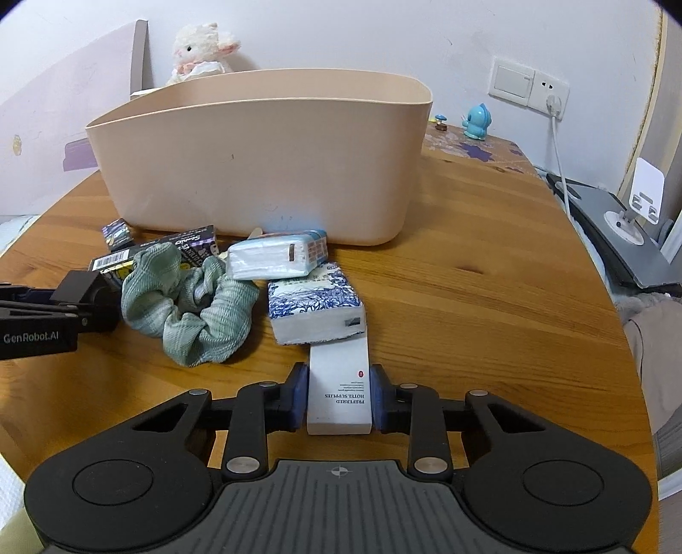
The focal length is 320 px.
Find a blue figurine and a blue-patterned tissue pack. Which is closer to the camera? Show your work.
Blue figurine: at (477, 122), depth: about 47.2 cm
Blue-patterned tissue pack: at (318, 306), depth: about 15.3 cm
Comparison: 15.3 < 47.2
Answer: blue-patterned tissue pack
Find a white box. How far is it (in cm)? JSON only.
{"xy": [339, 406], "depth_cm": 13.0}
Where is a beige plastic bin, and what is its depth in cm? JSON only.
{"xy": [268, 148], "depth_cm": 17.9}
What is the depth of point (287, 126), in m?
0.165
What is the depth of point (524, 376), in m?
0.171
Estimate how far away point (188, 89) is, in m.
0.302
